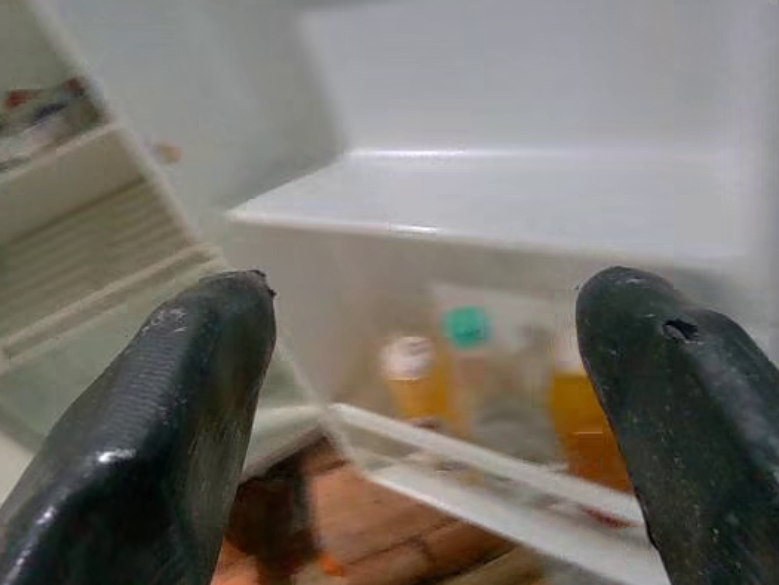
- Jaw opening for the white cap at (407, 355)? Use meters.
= 0.035
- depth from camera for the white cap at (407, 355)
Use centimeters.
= 48.8
